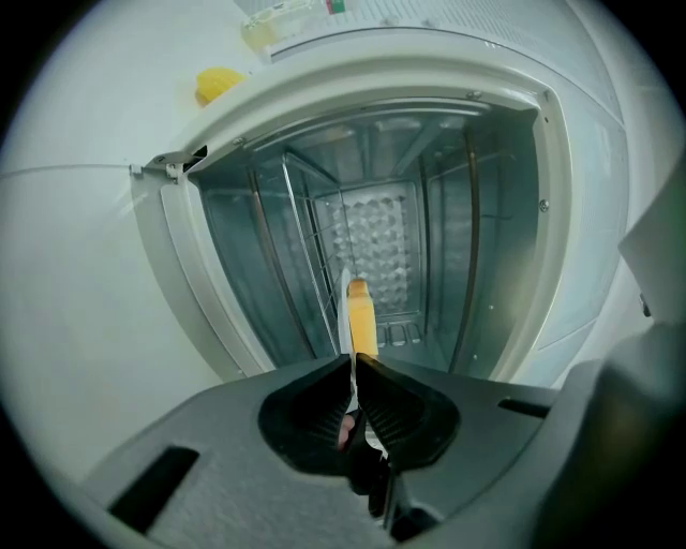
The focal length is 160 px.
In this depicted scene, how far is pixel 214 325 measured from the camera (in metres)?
0.10

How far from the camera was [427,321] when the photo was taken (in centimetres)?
32.7

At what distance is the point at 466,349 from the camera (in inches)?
6.46

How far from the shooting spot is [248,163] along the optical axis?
3.63 inches

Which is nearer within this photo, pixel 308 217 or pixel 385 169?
pixel 385 169

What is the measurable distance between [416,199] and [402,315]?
0.25m

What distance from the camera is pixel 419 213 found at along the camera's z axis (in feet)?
0.87

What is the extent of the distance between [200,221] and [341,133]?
114 mm

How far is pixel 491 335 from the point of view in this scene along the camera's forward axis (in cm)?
12.3

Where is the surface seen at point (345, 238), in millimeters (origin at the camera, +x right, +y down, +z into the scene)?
(-4, -73, 313)

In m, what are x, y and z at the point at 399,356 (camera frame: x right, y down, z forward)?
(0.106, 0.168, 0.307)

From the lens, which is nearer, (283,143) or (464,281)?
(283,143)

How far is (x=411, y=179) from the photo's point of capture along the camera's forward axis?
0.814ft

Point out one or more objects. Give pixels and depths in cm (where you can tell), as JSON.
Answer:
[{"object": "thin orange-edged plate", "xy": [361, 317]}, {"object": "microwave", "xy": [375, 203], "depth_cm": 27.6}]

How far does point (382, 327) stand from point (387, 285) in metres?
0.10

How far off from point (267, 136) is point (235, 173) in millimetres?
52

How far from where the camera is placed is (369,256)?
0.33 m

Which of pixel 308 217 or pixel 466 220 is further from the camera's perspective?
pixel 308 217
